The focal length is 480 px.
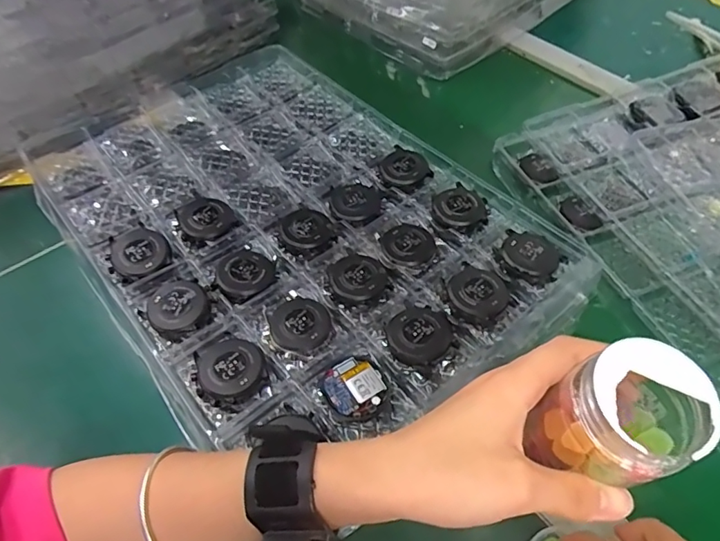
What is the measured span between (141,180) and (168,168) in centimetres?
2.8

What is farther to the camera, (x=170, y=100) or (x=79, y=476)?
(x=170, y=100)

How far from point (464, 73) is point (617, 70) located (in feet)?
0.641

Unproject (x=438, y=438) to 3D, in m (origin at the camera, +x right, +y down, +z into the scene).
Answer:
(0.035, 0.074, 0.214)

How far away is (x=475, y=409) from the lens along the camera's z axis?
0.719 feet

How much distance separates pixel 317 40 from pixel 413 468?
717mm

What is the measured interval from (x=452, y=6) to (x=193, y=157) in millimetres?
321

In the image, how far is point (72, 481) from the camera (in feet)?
0.850

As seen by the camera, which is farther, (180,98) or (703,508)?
(180,98)

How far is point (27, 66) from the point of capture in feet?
1.585

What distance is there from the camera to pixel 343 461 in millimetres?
224

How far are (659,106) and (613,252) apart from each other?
194 mm

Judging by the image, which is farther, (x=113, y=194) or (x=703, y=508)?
(x=113, y=194)

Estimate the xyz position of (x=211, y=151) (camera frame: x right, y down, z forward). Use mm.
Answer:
(-148, -118, 481)

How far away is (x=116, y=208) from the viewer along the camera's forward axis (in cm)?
43.2

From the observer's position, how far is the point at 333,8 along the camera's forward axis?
69.4 centimetres

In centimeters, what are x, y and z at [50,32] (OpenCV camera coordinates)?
(-31.4, -24.1, 49.0)

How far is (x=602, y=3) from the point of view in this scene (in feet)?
2.395

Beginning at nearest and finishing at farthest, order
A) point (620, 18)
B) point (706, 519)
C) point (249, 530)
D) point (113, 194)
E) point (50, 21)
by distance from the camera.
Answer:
point (249, 530), point (706, 519), point (113, 194), point (50, 21), point (620, 18)

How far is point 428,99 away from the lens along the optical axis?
670 millimetres

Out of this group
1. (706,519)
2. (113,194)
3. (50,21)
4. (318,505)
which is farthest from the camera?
(50,21)

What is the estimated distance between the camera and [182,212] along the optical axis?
416mm

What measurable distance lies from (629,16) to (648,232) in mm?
449
